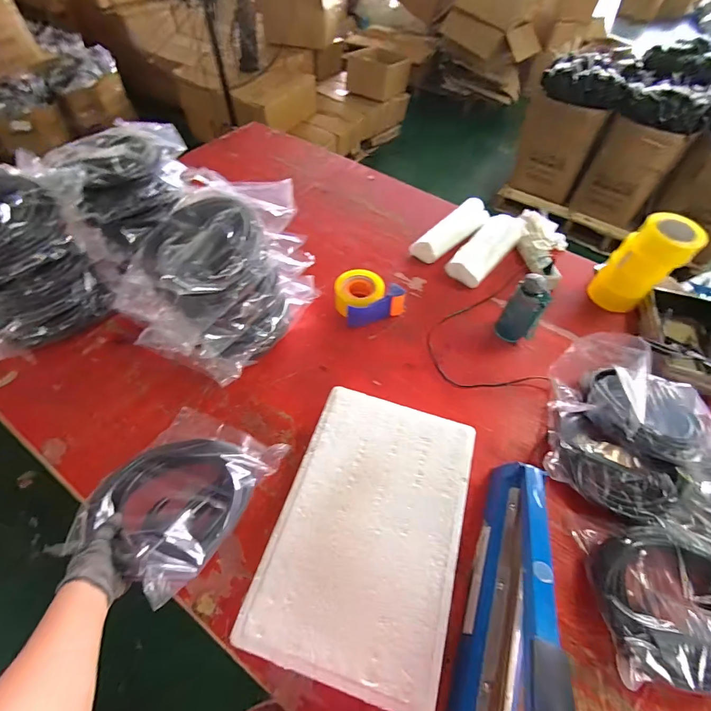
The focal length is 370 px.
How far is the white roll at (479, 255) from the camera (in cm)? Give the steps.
Endpoints: (517, 217), (456, 280)
Actual size ≈ 24.8 cm
Apparent size = √((517 - 456)² + (280 - 217)²) = 88 px
Distance = focal length · actual size / apparent size = 370 · 24.8 / 88 = 104.3 cm
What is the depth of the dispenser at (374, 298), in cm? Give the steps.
Endpoints: (334, 298), (405, 298)
Actual size ≈ 17.7 cm
Apparent size = 405 - 334 = 71 px
Distance = focal length · actual size / apparent size = 370 · 17.7 / 71 = 92.2 cm
